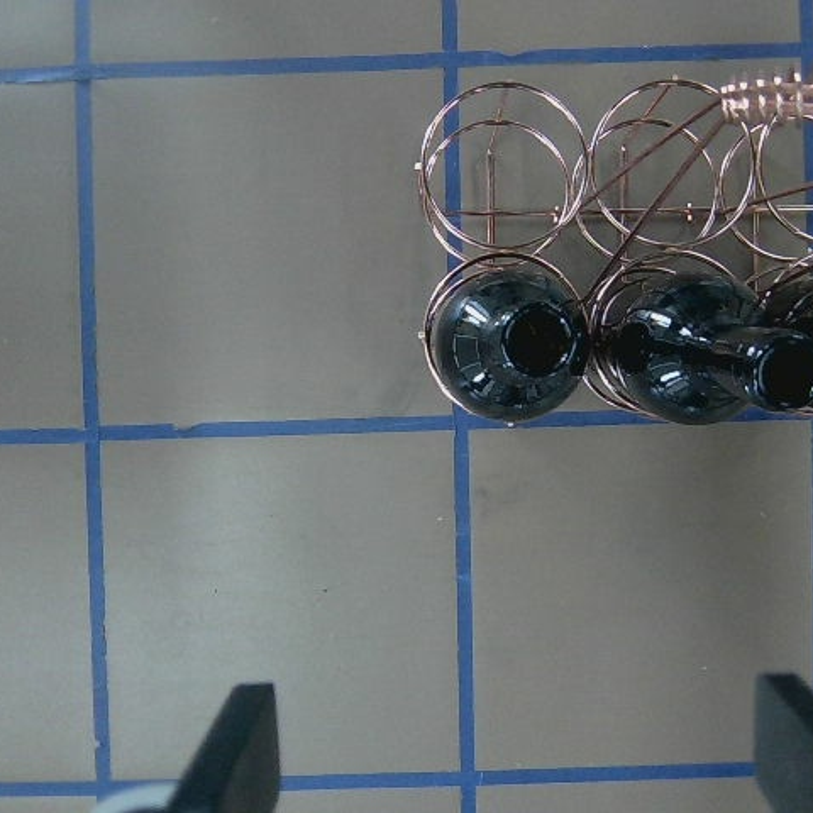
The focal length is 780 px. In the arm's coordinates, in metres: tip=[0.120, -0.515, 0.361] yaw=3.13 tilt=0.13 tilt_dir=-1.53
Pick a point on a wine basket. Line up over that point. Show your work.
Wine basket: at (493, 161)
Going straight down, the gripper lands at: (477, 512)
Error right in the picture ≈ 0.013 m
Error up in the picture ≈ 0.230 m
Picture right, in the arm's axes = (cos(yaw), sin(yaw)) = (cos(3.13), sin(3.13)) = (-1.000, 0.012)
Picture up, in the arm's axes = (-sin(yaw), cos(yaw)) = (-0.012, -1.000)
Move = error right * picture right + error up * picture up = 0.013 * (-1.000, 0.012) + 0.230 * (-0.012, -1.000) = (-0.016, -0.230) m
New position = tip + move = (0.120, -0.515) + (-0.016, -0.230) = (0.104, -0.745) m
Distance to move = sqrt((-0.016)^2 + (-0.230)^2) = 0.231 m
Lined up before the move (within 0.02 m)? 0.231 >= 0.02, so no
